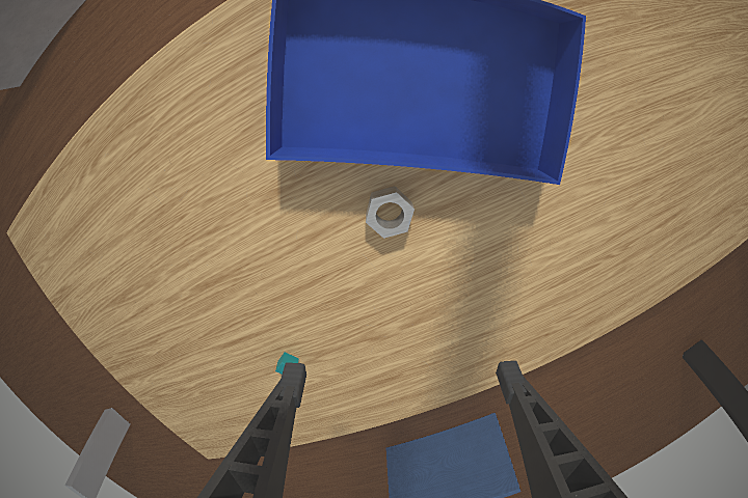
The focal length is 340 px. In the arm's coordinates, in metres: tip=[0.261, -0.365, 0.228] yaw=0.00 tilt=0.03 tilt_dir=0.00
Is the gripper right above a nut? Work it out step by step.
Nut: pixel (389, 224)
Going straight down, the gripper lands at: (382, 203)
Offset right in the image ≈ 0.007 m
Offset up in the image ≈ -0.023 m
Image right, in the arm's axes = (cos(yaw), sin(yaw)) = (cos(0.00), sin(0.00)) = (1.000, 0.000)
Image up, in the arm's axes = (-sin(yaw), cos(yaw)) = (0.000, 1.000)
Move = offset right × image right + offset up × image up = 0.007 × (1.000, 0.000) + (-0.023) × (0.000, 1.000) = (0.007, -0.023) m
Target = tip + move = (0.261, -0.365) + (0.007, -0.023) = (0.268, -0.388) m
Length of the move = √(0.007² + (-0.023)²) = 0.024 m
Lined up (within 0.02 m)? 0.024 ≥ 0.02, so no
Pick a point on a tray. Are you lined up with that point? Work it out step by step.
Tray: pixel (425, 84)
Going straight down, the gripper lands at: (382, 203)
Offset right in the image ≈ 0.036 m
Offset up in the image ≈ 0.103 m
Image right, in the arm's axes = (cos(yaw), sin(yaw)) = (cos(0.00), sin(0.00)) = (1.000, 0.000)
Image up, in the arm's axes = (-sin(yaw), cos(yaw)) = (0.000, 1.000)
Move = offset right × image right + offset up × image up = 0.036 × (1.000, 0.000) + 0.103 × (0.000, 1.000) = (0.036, 0.103) m
Target = tip + move = (0.261, -0.365) + (0.036, 0.103) = (0.297, -0.262) m
Length of the move = √(0.036² + 0.103²) = 0.109 m
Lined up (within 0.02 m)? 0.109 ≥ 0.02, so no
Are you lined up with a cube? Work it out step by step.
Cube: pixel (284, 359)
Going straight down, the gripper lands at: (382, 203)
Offset right in the image ≈ -0.114 m
Offset up in the image ≈ -0.191 m
Image right, in the arm's axes = (cos(yaw), sin(yaw)) = (cos(0.00), sin(0.00)) = (1.000, 0.000)
Image up, in the arm's axes = (-sin(yaw), cos(yaw)) = (0.000, 1.000)
Move = offset right × image right + offset up × image up = -0.114 × (1.000, 0.000) + (-0.191) × (0.000, 1.000) = (-0.114, -0.191) m
Target = tip + move = (0.261, -0.365) + (-0.114, -0.191) = (0.147, -0.556) m
Length of the move = √((-0.114)² + (-0.191)²) = 0.222 m
Lined up (within 0.02 m)? 0.222 ≥ 0.02, so no
